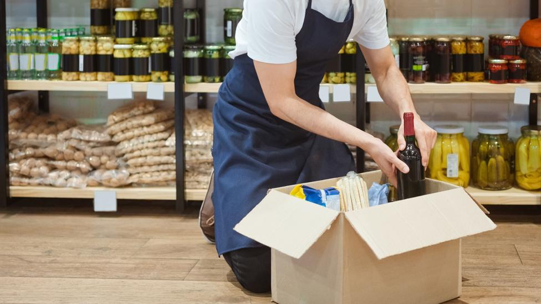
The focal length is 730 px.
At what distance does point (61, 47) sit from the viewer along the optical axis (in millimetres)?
3436

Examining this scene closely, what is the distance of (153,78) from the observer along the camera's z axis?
335 centimetres

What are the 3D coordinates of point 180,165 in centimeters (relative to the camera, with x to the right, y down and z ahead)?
(-41, 6, 335)

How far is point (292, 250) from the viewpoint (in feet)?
6.11

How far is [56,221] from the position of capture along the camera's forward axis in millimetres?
3342

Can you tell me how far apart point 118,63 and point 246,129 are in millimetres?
1114

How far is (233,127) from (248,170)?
0.18 m

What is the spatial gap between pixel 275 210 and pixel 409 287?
0.43 metres

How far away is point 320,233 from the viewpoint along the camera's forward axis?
6.04 feet

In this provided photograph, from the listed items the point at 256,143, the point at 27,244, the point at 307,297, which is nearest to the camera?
the point at 307,297

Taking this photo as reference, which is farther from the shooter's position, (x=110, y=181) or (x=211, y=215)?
(x=110, y=181)

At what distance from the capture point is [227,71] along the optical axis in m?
3.34

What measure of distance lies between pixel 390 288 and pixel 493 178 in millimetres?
1485

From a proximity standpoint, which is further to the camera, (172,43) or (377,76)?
(172,43)

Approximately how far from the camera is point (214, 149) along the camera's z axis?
8.52 ft

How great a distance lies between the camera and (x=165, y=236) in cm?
308

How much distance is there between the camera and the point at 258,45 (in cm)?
216

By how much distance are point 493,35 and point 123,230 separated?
1.87 metres

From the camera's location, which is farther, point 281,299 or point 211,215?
point 211,215

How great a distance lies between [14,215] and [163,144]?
2.56 feet

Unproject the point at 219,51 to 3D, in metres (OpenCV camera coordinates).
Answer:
(-0.23, -0.46, 3.31)

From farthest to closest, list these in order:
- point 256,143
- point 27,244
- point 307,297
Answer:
point 27,244 > point 256,143 > point 307,297

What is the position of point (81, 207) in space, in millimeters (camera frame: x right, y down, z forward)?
(-934, 273, 3619)
